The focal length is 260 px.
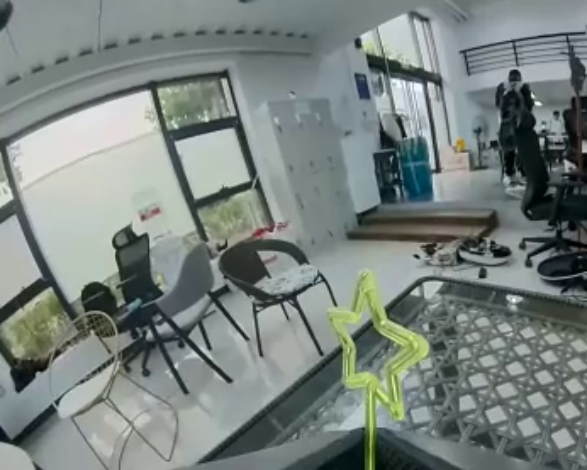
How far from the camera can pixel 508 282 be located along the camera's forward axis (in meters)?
1.300

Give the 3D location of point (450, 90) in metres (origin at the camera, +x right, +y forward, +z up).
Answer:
(3.145, 4.919, 3.432)

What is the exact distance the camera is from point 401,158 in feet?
12.543

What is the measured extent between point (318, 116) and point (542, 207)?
2.714m

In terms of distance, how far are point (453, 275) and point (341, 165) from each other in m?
2.260

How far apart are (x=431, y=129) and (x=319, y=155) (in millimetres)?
3494

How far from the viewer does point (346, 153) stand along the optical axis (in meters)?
3.512

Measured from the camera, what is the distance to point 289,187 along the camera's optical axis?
309.4 cm

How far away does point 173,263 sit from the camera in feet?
8.097

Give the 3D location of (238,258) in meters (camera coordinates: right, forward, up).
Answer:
(-0.336, 1.619, -0.136)

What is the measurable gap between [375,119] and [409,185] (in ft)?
4.700

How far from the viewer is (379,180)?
13.731ft

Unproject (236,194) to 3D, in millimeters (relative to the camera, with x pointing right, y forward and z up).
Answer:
(-729, 3512, 526)

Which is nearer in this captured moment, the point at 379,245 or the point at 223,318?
the point at 223,318

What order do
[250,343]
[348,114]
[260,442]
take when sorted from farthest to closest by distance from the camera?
[348,114] → [250,343] → [260,442]

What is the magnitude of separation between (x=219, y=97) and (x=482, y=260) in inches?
138.02

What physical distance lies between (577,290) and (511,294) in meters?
1.393

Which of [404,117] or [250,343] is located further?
[404,117]

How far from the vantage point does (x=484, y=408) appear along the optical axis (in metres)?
0.201

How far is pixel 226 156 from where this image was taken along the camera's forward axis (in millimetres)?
3436

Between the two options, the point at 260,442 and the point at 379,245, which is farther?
the point at 379,245

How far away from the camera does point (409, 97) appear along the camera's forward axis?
4.992 meters

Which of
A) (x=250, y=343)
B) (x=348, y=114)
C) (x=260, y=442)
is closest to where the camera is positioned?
(x=260, y=442)
